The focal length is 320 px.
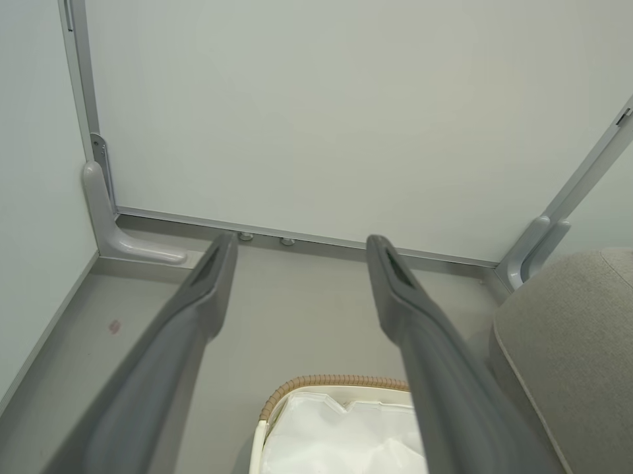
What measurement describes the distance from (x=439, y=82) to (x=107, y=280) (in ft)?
2.372

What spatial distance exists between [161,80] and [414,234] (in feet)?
2.032

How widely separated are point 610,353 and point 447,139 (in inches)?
16.41

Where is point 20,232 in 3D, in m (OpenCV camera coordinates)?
(-0.342, -0.005, 0.337)

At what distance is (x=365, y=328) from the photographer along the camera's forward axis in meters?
0.688

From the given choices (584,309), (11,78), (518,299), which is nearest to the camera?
(11,78)

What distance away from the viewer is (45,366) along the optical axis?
0.463 metres

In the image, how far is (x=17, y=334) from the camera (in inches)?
14.12

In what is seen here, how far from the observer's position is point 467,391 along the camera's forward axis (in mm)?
60

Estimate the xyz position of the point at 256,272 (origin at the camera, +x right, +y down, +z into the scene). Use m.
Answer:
(-0.134, 0.082, 0.724)

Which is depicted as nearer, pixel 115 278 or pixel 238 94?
pixel 238 94

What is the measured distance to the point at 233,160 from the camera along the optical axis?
61.1 centimetres

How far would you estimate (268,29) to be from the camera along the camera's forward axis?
1.562ft

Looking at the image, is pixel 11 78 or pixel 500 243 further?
pixel 500 243

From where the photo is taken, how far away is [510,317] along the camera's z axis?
0.589 meters

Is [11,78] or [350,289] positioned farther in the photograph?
[350,289]

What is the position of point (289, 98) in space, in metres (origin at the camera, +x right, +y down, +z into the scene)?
(-0.045, -0.242, 0.547)

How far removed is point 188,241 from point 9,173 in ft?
1.441

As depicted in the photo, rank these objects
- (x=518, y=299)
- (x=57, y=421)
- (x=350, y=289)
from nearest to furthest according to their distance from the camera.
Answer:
1. (x=57, y=421)
2. (x=518, y=299)
3. (x=350, y=289)

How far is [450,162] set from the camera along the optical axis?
0.664 meters

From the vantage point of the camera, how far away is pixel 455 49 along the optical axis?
1.730 ft

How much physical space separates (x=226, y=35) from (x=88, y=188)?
31.9cm

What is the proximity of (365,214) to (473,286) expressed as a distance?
1.295 ft
